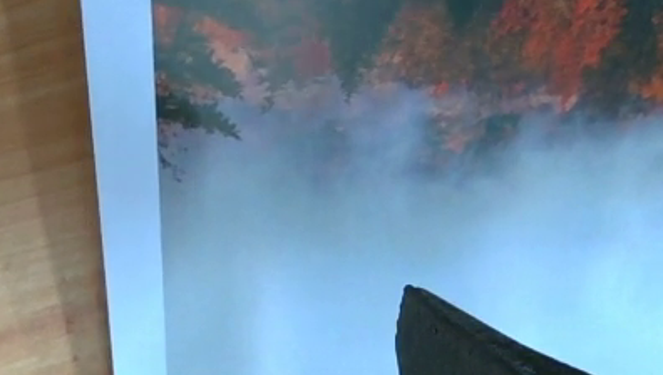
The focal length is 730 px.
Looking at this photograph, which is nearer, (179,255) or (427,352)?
(427,352)

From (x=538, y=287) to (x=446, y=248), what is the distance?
0.158 ft

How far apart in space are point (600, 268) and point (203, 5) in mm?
183

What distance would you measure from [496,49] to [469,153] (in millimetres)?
32

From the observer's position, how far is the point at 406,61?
8.05 inches

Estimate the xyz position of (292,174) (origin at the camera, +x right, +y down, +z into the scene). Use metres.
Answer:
(-0.012, -0.003, 0.204)

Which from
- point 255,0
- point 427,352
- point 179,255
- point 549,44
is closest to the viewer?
point 427,352

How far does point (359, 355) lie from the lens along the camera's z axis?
0.247 metres

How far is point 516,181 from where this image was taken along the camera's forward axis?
0.244 metres

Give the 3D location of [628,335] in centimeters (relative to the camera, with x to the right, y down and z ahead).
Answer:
(11.4, 5.9, 30.9)

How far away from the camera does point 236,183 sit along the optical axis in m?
0.197

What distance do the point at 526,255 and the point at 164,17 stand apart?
153mm

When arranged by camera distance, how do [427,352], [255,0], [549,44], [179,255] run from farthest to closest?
[549,44] → [179,255] → [255,0] → [427,352]

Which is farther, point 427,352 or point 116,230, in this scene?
point 116,230

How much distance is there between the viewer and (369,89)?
0.667 feet

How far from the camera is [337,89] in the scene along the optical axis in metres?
0.198

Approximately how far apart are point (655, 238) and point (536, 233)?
5.7 cm

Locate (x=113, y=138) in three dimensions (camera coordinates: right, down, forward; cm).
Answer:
(-5.4, -1.2, 17.4)

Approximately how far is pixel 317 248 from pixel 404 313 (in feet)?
0.239

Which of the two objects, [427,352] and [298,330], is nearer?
[427,352]

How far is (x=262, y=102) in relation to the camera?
19.0 centimetres

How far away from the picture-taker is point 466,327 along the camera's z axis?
0.122m

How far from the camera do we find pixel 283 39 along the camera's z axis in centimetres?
18.4
